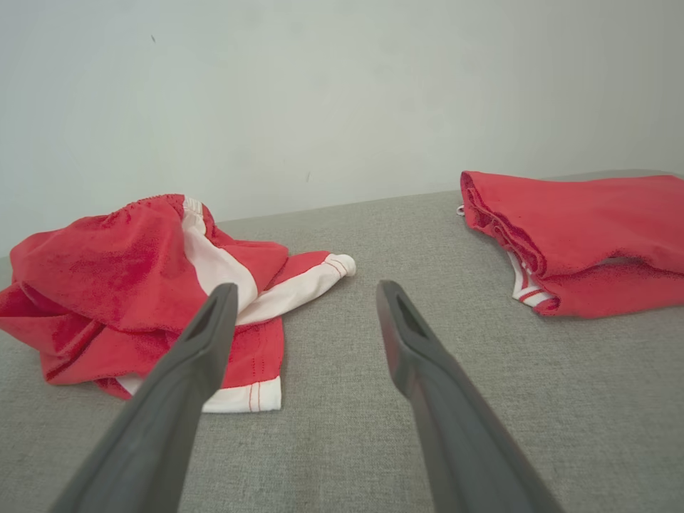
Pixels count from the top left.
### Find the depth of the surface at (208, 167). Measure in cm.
59.5

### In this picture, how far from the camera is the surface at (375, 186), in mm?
594

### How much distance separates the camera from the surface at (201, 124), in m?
0.563

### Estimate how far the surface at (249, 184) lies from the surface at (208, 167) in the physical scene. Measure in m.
0.075

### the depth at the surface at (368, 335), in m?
0.226

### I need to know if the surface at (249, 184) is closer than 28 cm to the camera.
no

